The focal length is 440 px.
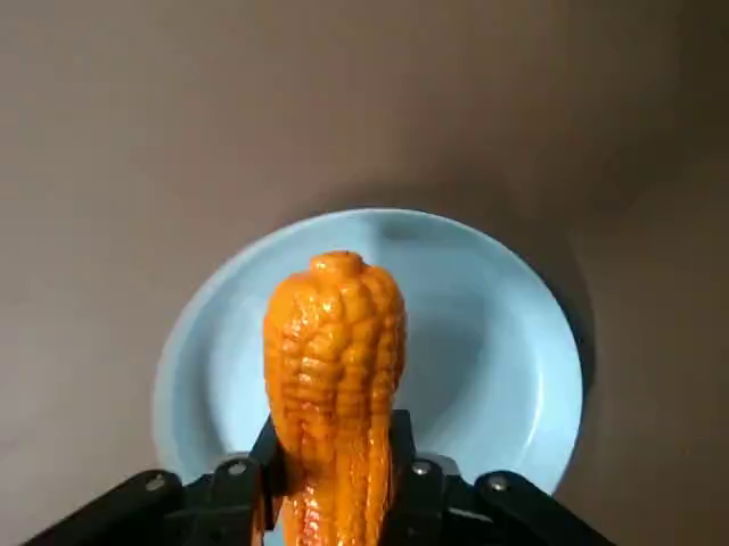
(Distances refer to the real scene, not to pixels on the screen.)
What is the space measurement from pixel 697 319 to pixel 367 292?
193 millimetres

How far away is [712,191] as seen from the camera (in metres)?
0.204

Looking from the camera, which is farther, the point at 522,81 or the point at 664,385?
the point at 664,385

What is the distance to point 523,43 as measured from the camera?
18.4cm

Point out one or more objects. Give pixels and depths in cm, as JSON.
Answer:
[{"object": "corn", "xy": [333, 353], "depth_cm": 11.2}, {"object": "blue plate", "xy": [501, 364], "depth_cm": 21.0}]

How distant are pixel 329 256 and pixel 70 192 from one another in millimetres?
131

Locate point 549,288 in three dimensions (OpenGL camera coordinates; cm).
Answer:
(8.7, -0.6, -20.8)

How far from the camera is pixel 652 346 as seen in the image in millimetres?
219

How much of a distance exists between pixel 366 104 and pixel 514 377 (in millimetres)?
143

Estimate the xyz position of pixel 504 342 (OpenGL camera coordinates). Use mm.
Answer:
(65, -32, -208)

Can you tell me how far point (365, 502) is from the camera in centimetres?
12.1

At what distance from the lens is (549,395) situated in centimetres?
21.2

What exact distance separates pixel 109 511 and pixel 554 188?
19.6 centimetres

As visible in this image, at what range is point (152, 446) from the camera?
211 millimetres

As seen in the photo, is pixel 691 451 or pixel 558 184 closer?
pixel 558 184

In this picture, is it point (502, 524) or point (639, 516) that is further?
point (639, 516)

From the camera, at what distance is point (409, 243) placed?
0.621ft

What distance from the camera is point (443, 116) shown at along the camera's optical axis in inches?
7.39
